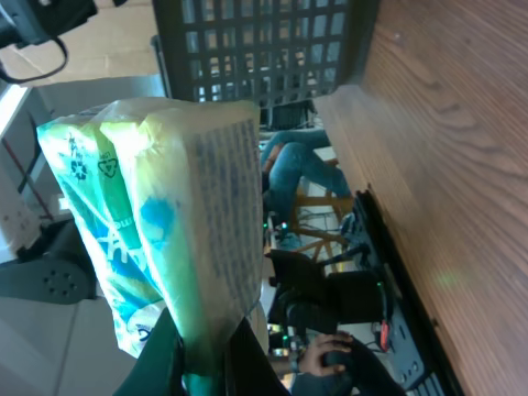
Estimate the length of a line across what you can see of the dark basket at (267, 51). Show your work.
True size ≈ 28.1 cm
Edge pixels: (157, 53), (365, 53)
Size in pixels = 365 - 157 = 208 px
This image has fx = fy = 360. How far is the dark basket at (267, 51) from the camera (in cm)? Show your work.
Depth = focal length · true size / size in pixels = 360 · 28.1 / 208 = 48.6 cm
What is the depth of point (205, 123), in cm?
6.9
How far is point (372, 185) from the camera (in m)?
0.50
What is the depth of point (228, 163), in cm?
7.5
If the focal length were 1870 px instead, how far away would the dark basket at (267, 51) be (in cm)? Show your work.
Depth = focal length · true size / size in pixels = 1870 · 28.1 / 208 = 252.6 cm
